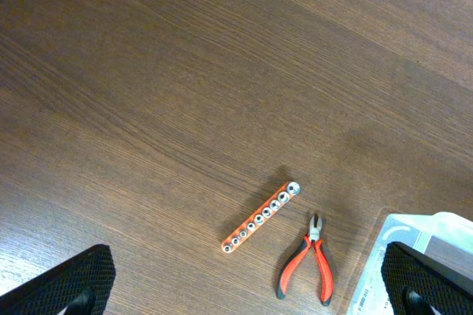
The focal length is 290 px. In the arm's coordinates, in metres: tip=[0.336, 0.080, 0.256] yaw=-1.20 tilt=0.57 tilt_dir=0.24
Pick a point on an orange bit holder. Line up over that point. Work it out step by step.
Orange bit holder: at (229, 246)
Spot straight below the gripper: (232, 208)
Offset right in the picture ≈ -0.003 m
Offset up in the picture ≈ -0.044 m
Picture right, in the arm's axes = (cos(yaw), sin(yaw)) = (cos(-1.20), sin(-1.20)) = (0.362, -0.932)
Picture up, in the arm's axes = (-sin(yaw), cos(yaw)) = (0.932, 0.362)
Move = offset right × picture right + offset up × picture up = -0.003 × (0.362, -0.932) + (-0.044) × (0.932, 0.362) = (-0.042, -0.013) m
Target = tip + move = (0.336, 0.080) + (-0.042, -0.013) = (0.294, 0.067) m
Length of the move = √((-0.042)² + (-0.013)²) = 0.044 m
Already lined up (within 0.02 m)? 0.044 ≥ 0.02, so no
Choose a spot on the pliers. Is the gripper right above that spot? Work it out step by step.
Pliers: at (313, 241)
Spot straight below the gripper: (232, 208)
Offset right in the picture ≈ 0.102 m
Offset up in the picture ≈ -0.039 m
Picture right, in the arm's axes = (cos(yaw), sin(yaw)) = (cos(-1.20), sin(-1.20)) = (0.362, -0.932)
Picture up, in the arm's axes = (-sin(yaw), cos(yaw)) = (0.932, 0.362)
Move = offset right × picture right + offset up × picture up = 0.102 × (0.362, -0.932) + (-0.039) × (0.932, 0.362) = (0.001, -0.109) m
Target = tip + move = (0.336, 0.080) + (0.001, -0.109) = (0.337, -0.029) m
Length of the move = √(0.001² + (-0.109)²) = 0.109 m
Lined up (within 0.02 m)? 0.109 ≥ 0.02, so no
